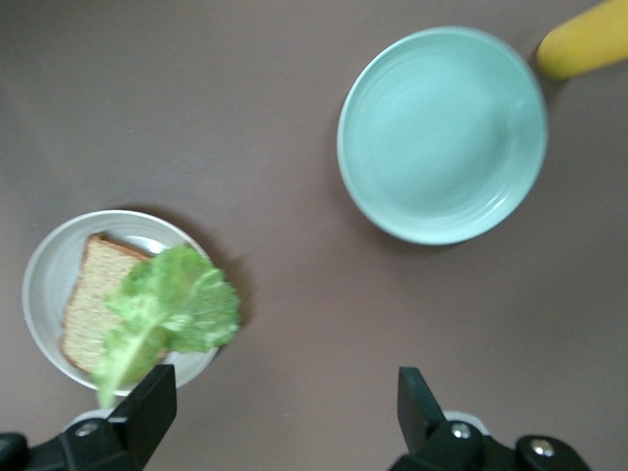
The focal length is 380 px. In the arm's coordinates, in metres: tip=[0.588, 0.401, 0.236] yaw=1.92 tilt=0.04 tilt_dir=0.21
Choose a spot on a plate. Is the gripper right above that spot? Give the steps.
Plate: at (40, 294)
Going straight down, the gripper lands at: (305, 257)
Error right in the image ≈ -0.268 m
Error up in the image ≈ -0.030 m
Image right, in the arm's axes = (cos(yaw), sin(yaw)) = (cos(1.92), sin(1.92)) = (-0.342, 0.940)
Image up, in the arm's axes = (-sin(yaw), cos(yaw)) = (-0.940, -0.342)
Move = error right * image right + error up * image up = -0.268 * (-0.342, 0.940) + (-0.030) * (-0.940, -0.342) = (0.120, -0.242) m
Goal = tip + move = (0.588, 0.401) + (0.120, -0.242) = (0.708, 0.159) m
Length of the move = sqrt(0.120^2 + (-0.242)^2) = 0.270 m
Lined up (within 0.02 m)? 0.270 >= 0.02, so no
